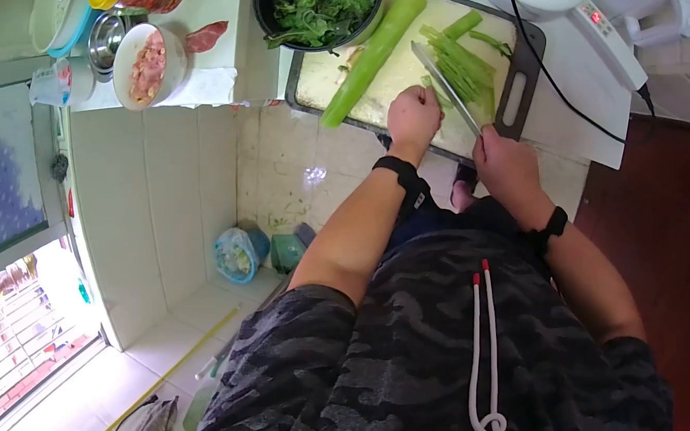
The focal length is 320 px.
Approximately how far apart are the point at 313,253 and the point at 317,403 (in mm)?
176

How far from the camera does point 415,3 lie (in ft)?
1.39

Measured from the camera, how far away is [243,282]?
1481 mm

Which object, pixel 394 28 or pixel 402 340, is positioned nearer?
pixel 402 340

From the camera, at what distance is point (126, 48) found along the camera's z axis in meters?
0.41

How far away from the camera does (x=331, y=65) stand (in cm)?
53.2

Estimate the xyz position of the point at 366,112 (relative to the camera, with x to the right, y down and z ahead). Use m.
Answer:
(0.039, -0.181, 0.546)

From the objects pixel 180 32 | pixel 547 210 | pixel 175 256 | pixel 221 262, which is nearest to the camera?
pixel 547 210

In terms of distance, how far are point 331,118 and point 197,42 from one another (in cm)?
26.6

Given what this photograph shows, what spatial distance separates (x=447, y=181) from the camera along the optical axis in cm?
122.0

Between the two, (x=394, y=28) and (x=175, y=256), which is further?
(x=175, y=256)

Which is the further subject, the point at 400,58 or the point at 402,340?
the point at 400,58

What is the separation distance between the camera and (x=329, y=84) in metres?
0.55

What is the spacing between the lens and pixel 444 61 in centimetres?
46.4

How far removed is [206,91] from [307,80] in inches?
7.39

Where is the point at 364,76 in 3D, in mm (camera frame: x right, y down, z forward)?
(36, -231, 497)

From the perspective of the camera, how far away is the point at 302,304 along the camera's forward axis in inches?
11.47

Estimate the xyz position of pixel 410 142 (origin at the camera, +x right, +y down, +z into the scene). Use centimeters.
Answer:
(9.3, -10.3, 43.9)

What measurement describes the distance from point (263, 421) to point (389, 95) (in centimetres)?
50.9

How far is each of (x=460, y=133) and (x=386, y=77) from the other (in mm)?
158

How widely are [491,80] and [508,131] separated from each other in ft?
0.30

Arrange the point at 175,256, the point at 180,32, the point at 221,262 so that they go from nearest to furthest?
the point at 180,32, the point at 175,256, the point at 221,262

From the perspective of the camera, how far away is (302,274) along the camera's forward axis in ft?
1.11
